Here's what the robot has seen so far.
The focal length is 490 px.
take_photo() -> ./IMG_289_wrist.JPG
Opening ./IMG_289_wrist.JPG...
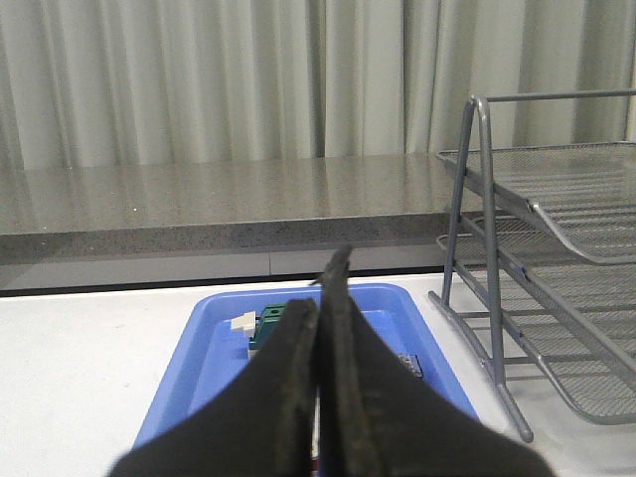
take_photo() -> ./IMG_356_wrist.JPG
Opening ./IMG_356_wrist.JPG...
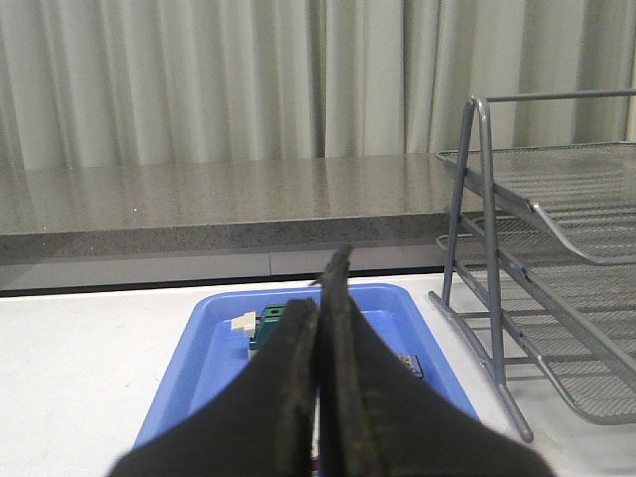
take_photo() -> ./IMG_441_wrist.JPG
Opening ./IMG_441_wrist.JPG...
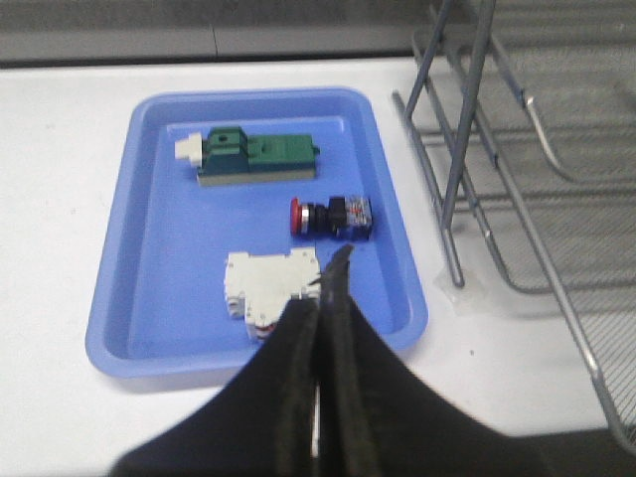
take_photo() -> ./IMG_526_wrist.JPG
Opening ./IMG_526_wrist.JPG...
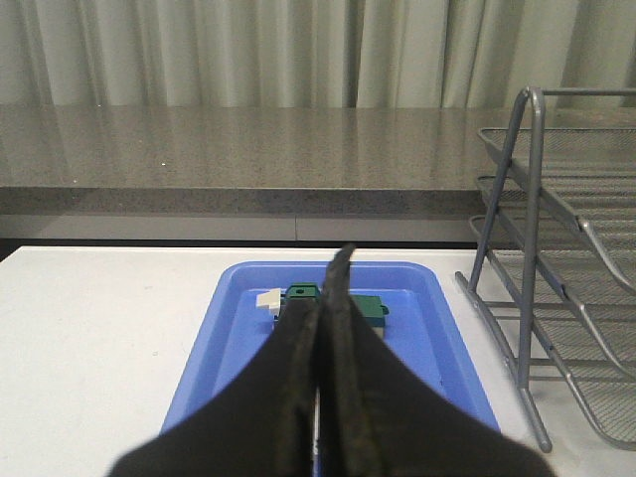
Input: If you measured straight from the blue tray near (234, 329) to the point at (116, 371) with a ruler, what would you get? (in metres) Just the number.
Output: 0.123
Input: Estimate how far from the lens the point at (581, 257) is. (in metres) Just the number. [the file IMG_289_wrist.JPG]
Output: 0.341
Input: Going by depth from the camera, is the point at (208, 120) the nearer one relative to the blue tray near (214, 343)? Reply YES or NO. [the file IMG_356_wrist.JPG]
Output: NO
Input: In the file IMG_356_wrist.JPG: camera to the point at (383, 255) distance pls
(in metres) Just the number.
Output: 0.737
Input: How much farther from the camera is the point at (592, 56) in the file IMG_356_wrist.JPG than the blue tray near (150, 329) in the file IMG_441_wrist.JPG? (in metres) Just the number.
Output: 0.849
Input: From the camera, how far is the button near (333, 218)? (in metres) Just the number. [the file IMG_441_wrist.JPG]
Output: 0.442
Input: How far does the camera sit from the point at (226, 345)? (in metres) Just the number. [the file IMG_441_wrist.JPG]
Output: 0.391
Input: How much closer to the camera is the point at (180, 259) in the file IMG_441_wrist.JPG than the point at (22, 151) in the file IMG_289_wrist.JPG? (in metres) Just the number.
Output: 0.788
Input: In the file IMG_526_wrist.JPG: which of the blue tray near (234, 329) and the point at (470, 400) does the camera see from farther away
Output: blue tray near (234, 329)
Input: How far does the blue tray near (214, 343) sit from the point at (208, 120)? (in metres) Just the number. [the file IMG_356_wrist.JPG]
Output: 0.790
